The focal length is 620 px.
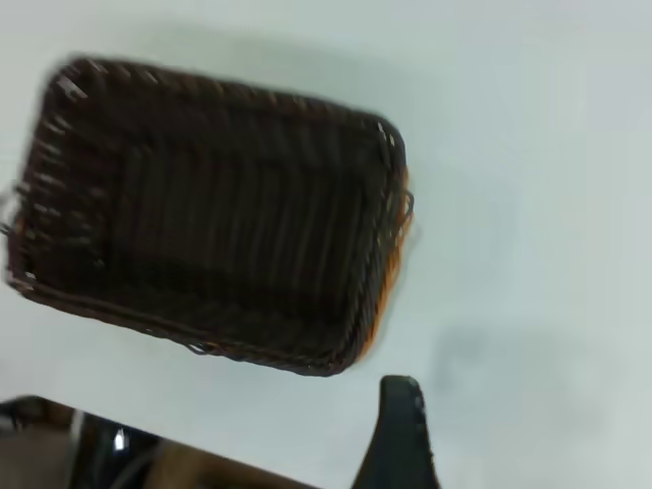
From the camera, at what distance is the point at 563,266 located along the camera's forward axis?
21.85 inches

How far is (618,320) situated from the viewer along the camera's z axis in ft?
1.78

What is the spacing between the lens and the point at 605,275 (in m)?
0.55

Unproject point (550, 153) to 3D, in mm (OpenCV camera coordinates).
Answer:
(208, -87, 564)

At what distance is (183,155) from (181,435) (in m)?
0.27

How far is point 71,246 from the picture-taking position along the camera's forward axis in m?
0.58

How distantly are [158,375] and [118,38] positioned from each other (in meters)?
0.35

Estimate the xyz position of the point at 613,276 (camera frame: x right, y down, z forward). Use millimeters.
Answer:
(257, 24, 548)

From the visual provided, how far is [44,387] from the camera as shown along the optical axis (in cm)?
62.0

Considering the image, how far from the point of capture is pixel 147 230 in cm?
60.5

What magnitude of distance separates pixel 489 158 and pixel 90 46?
0.42 meters

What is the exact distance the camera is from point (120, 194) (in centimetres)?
60.9

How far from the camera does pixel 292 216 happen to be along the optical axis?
58.1cm

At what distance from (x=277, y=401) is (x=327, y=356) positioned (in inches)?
5.15

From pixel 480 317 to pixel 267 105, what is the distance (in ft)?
0.87

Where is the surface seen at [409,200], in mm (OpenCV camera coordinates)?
(82, -46, 576)

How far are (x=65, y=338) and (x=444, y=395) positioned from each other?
0.37 meters

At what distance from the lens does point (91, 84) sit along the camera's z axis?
0.53 metres
